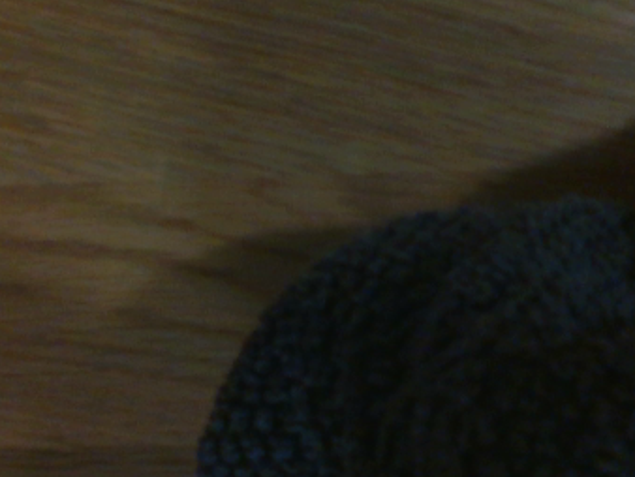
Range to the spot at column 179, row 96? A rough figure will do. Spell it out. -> twenty-two centimetres
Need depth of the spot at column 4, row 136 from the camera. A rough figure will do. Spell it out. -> twenty-two centimetres
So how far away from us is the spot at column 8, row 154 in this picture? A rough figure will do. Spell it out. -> twenty-two centimetres
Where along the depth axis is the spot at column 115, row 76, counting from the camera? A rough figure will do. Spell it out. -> twenty-two centimetres
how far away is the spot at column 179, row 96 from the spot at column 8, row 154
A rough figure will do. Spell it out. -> four centimetres
